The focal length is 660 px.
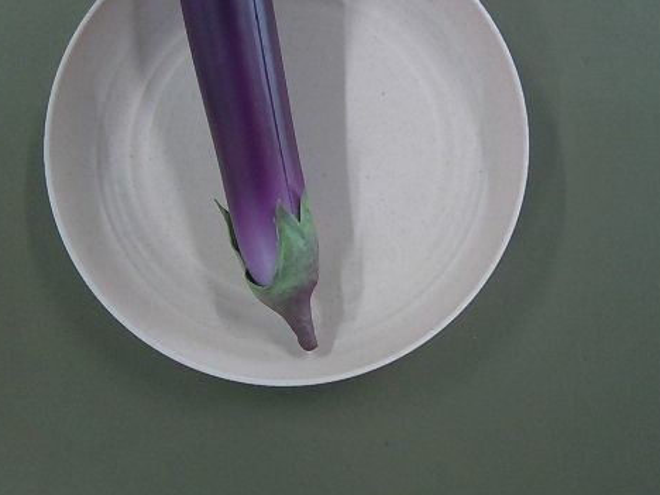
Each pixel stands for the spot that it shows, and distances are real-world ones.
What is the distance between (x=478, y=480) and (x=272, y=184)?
176 millimetres

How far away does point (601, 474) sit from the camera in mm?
321

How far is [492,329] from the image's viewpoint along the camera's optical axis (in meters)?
0.33

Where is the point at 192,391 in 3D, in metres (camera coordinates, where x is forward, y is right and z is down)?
(0.331, -0.067, 0.071)

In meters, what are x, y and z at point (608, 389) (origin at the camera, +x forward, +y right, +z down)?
(0.323, 0.139, 0.071)

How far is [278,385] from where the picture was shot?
0.988 feet

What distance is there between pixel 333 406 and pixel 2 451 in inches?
6.41

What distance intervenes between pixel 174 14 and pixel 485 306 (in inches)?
8.46

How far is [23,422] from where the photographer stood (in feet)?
1.09

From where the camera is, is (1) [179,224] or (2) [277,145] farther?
(1) [179,224]

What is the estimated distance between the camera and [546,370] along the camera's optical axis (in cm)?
32.5

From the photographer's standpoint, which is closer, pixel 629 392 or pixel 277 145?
pixel 277 145

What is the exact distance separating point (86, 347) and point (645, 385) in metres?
0.28

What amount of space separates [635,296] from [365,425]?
150 mm

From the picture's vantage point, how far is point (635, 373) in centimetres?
32.3

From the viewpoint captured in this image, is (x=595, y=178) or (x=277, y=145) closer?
(x=277, y=145)

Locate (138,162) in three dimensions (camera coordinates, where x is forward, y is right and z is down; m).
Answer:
(0.333, -0.096, -0.043)

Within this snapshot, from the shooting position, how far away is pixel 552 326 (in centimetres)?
32.6

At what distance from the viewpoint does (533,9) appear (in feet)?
1.10

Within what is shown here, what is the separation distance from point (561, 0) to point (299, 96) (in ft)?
0.48

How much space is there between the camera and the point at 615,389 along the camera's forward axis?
32.3 centimetres
